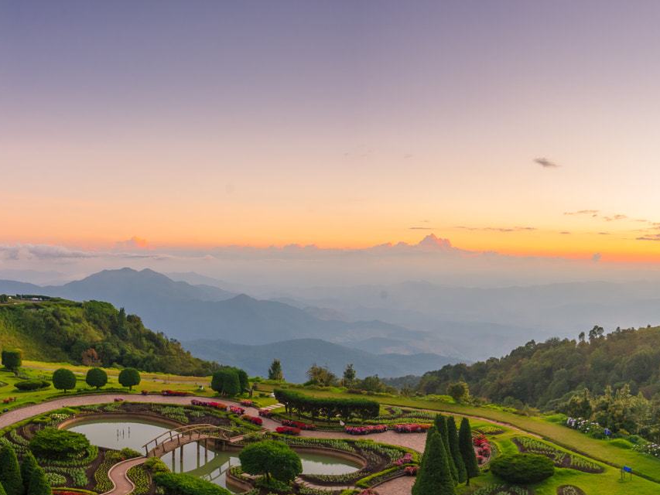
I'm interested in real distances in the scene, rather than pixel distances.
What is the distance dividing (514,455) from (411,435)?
8630 mm

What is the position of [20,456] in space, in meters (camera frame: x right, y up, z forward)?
(-14.44, -9.87, 31.41)

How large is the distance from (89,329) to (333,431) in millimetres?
49835

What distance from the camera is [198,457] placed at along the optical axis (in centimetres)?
3436

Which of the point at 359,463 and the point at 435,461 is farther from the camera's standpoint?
the point at 359,463

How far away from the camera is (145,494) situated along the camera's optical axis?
88.7 ft

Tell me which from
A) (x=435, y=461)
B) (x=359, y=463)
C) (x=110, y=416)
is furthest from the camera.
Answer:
(x=110, y=416)

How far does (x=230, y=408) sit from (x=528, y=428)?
18.2 meters

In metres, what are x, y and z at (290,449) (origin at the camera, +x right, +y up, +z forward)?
(-1.73, -9.31, 30.19)

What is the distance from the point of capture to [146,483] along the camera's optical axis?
28.2 metres

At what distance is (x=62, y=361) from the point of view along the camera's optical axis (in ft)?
240

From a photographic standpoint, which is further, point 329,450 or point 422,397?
point 422,397

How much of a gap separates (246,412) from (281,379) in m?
11.8

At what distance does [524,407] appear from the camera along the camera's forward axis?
44794 millimetres

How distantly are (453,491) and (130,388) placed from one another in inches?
1149

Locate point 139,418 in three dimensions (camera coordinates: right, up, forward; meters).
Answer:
(-11.45, -10.41, 40.41)

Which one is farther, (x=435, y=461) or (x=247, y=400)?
(x=247, y=400)

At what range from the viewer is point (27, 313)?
7826 centimetres

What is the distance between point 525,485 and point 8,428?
87.8 ft

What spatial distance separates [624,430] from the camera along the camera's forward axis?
37650 millimetres

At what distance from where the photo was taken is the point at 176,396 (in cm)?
4604

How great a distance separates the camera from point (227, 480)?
1158 inches

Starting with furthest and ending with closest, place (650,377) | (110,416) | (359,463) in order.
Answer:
(650,377) > (110,416) > (359,463)
